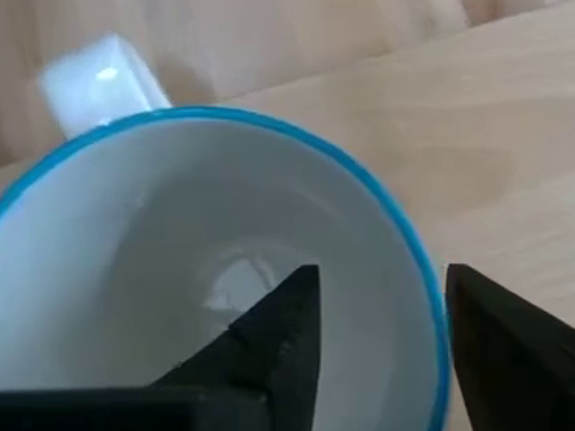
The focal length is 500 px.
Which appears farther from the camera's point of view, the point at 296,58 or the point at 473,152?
the point at 296,58

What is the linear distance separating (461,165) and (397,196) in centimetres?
2.9

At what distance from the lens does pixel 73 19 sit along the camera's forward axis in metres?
0.260

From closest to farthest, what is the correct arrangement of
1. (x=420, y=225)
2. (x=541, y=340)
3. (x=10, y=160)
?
1. (x=541, y=340)
2. (x=420, y=225)
3. (x=10, y=160)

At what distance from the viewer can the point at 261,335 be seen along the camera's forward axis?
0.073 meters

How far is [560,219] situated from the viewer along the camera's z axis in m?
0.189

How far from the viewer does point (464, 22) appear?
0.251m

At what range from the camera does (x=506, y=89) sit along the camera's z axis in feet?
0.647

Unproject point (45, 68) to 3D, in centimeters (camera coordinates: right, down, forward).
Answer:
(-11.6, -7.1, 25.5)

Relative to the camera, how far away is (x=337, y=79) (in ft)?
0.659

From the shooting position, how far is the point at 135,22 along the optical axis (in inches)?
10.16

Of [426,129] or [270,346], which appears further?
[426,129]

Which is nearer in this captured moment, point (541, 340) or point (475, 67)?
point (541, 340)

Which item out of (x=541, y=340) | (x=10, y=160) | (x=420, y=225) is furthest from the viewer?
(x=10, y=160)

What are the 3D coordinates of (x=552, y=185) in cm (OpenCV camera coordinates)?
(10.6, -1.2, 19.1)

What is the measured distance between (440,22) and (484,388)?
218 millimetres

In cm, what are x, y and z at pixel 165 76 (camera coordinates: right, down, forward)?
(-5.9, -6.8, 25.3)

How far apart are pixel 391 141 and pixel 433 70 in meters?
0.035

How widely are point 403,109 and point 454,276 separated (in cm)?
11.5

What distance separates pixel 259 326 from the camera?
0.076m

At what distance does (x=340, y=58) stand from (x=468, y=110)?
0.264 feet

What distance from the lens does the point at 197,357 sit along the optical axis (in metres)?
0.068

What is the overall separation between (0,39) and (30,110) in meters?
0.041
